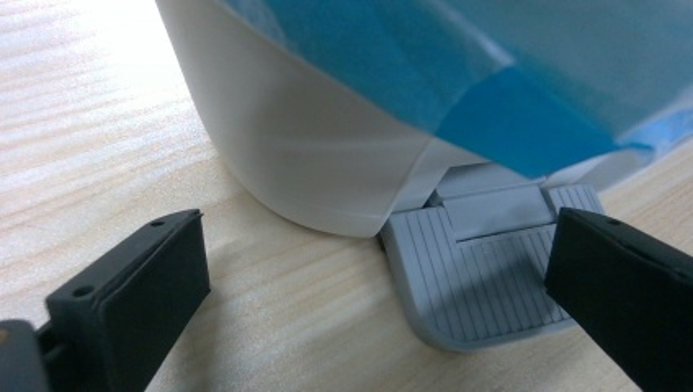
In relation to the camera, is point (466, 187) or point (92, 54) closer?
point (466, 187)

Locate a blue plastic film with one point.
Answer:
(489, 74)

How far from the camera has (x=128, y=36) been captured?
14.4cm

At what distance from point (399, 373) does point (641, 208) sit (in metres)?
0.11

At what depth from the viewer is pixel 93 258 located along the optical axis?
0.10 metres

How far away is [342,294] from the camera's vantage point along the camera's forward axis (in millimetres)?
102

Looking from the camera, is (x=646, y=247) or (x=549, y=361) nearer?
(x=646, y=247)

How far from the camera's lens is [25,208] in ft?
0.34

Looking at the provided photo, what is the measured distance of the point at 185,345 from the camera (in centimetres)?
9.0

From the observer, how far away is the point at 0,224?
100mm

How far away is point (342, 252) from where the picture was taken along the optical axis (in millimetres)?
109

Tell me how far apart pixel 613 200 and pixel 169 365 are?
0.16 metres

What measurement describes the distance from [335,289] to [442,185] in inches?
1.67

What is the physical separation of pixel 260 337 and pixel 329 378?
0.068ft

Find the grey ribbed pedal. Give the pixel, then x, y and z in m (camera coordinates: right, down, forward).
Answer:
(482, 278), at (0.034, 0.021, 0.088)

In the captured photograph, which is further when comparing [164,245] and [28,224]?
[28,224]

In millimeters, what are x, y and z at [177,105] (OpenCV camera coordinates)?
(-62, -33, 129)

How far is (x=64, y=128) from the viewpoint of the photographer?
118 mm

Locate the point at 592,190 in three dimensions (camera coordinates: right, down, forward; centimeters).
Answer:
(7.5, -0.2, 10.7)
